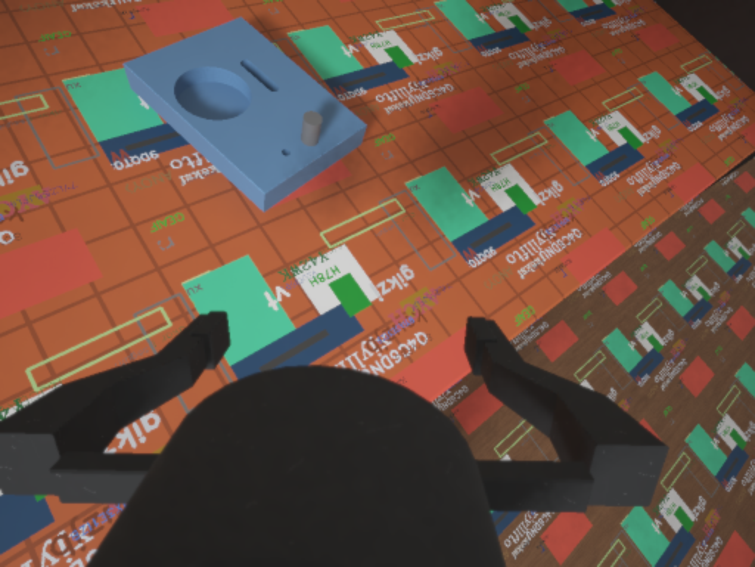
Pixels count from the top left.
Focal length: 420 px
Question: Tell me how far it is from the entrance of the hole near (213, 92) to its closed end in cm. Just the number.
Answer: 1.2

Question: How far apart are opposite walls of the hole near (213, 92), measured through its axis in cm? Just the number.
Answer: 4.7

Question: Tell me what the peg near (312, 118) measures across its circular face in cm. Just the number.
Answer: 1.2

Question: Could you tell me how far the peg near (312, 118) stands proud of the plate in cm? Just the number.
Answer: 1.8

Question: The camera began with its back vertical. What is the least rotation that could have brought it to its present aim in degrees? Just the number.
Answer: 61

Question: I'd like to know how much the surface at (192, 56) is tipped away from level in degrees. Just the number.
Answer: 0

